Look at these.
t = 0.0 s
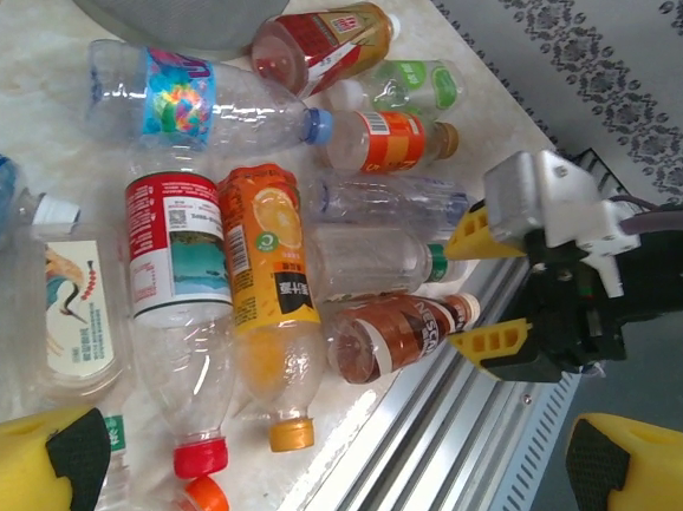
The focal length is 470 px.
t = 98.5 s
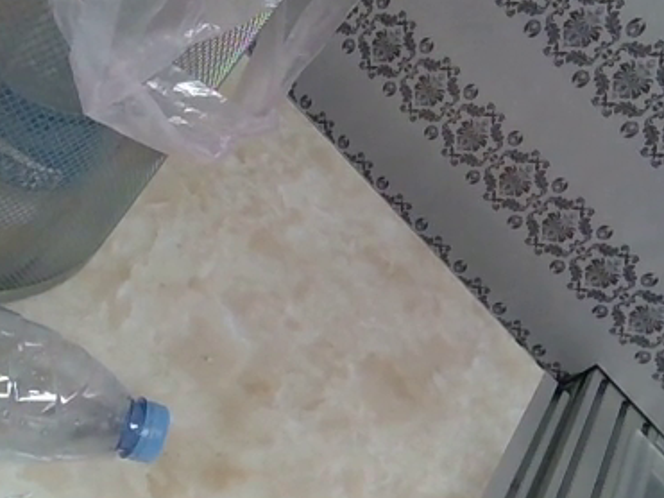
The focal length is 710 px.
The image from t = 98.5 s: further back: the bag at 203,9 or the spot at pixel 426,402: The spot at pixel 426,402
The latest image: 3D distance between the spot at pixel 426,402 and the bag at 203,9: 38.6 centimeters
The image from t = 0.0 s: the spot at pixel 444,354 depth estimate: 44.1 centimeters
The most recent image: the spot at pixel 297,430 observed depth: 45.5 centimeters
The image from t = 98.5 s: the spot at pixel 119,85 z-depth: 24.2 centimeters
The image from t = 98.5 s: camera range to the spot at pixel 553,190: 67.2 centimeters
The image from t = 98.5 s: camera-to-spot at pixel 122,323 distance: 42.6 centimeters
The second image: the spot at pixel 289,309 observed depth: 51.7 centimeters
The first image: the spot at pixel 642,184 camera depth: 70.7 centimeters
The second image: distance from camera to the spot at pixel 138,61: 23.8 centimeters
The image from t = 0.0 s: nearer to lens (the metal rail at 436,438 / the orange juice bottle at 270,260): The orange juice bottle
